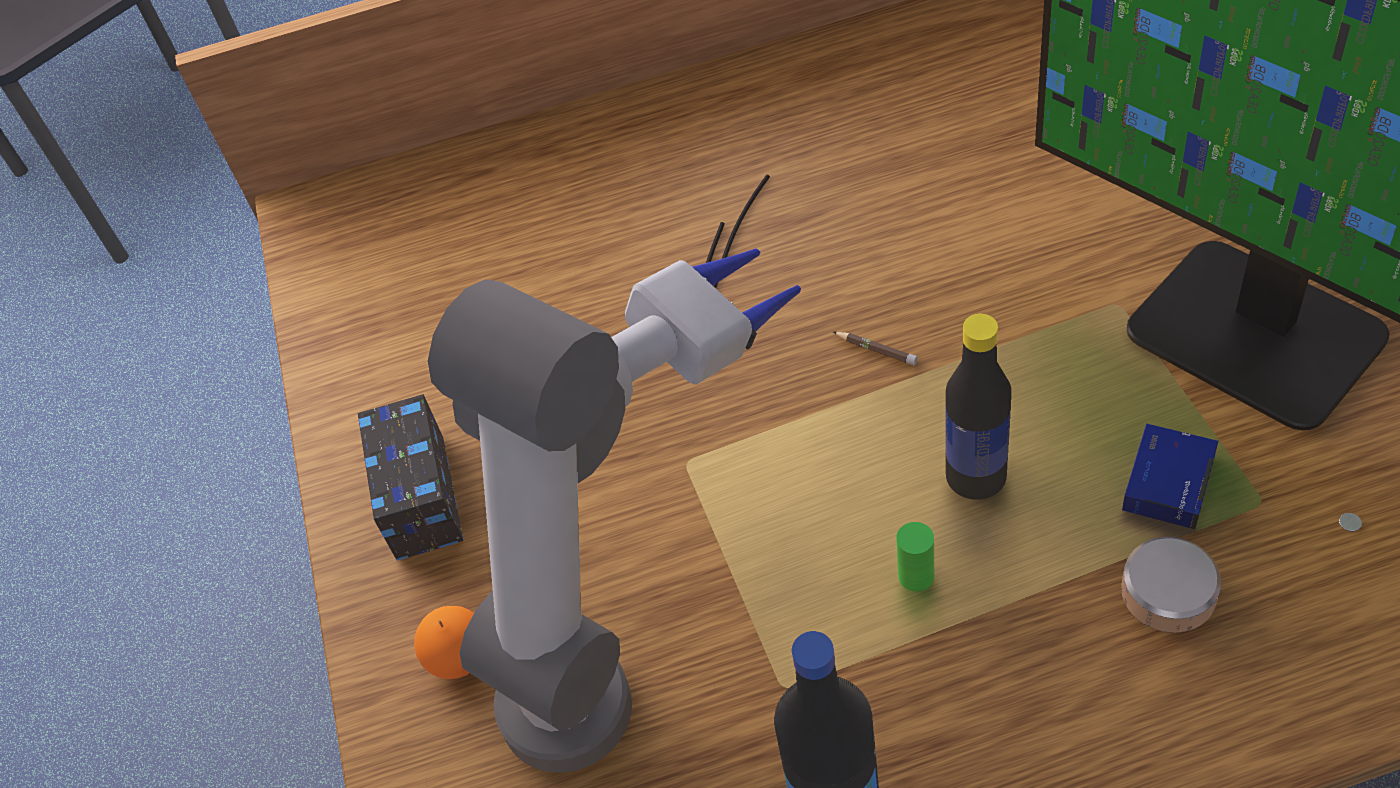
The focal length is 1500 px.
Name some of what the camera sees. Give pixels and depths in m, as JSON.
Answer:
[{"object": "box", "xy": [1170, 476], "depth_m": 1.433}, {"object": "cylinder", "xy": [915, 556], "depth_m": 1.374}]

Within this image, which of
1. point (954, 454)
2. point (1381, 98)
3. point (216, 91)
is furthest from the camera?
point (216, 91)

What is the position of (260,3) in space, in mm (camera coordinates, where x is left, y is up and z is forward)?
(941, 837, 3215)

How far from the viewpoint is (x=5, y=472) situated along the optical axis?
2.513m

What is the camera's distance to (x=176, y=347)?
263.6 cm

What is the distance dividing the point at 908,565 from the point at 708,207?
0.565 meters

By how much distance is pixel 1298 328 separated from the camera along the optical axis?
5.051 feet

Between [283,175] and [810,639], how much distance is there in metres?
1.093

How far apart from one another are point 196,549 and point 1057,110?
4.999 ft

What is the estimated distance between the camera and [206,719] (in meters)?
2.180

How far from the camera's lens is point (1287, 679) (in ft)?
4.347

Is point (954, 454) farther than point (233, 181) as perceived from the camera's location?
No

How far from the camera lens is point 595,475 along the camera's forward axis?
61.23 inches

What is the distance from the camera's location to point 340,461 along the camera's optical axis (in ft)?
5.282

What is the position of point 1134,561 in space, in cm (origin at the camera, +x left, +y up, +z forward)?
(-39.8, -15.3, 137.5)

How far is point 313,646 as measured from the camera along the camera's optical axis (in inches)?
87.84

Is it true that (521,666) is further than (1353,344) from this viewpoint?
No

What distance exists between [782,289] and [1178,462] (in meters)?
0.473
